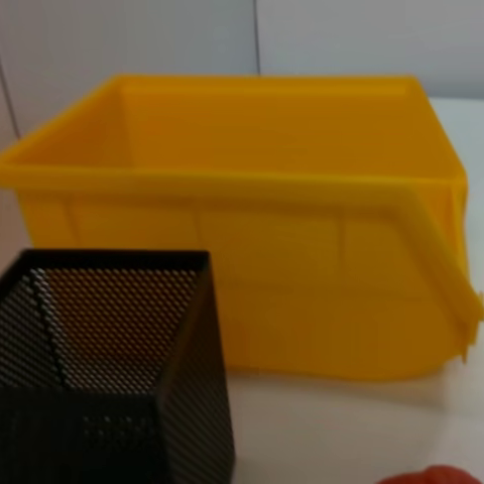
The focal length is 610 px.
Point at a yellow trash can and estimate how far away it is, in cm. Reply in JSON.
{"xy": [320, 187], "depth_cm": 24.6}
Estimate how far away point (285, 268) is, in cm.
27.6
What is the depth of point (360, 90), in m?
0.352
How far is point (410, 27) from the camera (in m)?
0.687
